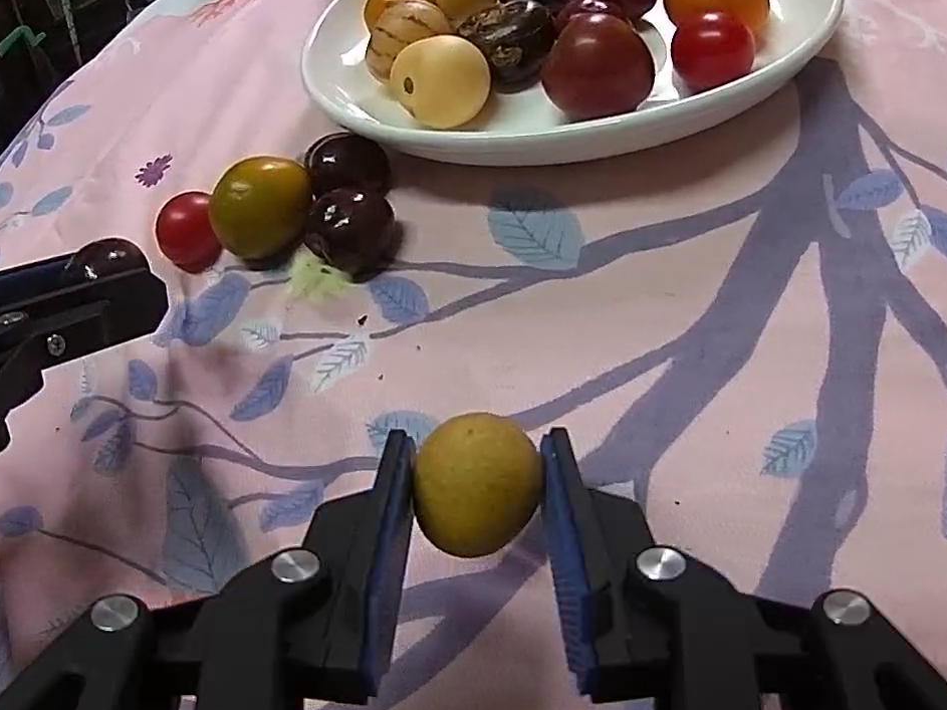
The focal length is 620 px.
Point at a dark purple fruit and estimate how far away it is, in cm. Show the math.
Pixel: (339, 160)
Edge pixels: (305, 165), (389, 161)
Span in the image = sqrt((389 - 305)^2 + (165 - 161)^2) = 84 px
True span: about 3.2 cm
Distance from the camera = focal length * true span / span in the image = 620 * 3.2 / 84 = 23.6 cm
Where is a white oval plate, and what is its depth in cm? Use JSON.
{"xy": [334, 60], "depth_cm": 28.0}
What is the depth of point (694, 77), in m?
0.208
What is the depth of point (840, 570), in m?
0.111
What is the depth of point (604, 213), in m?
0.201
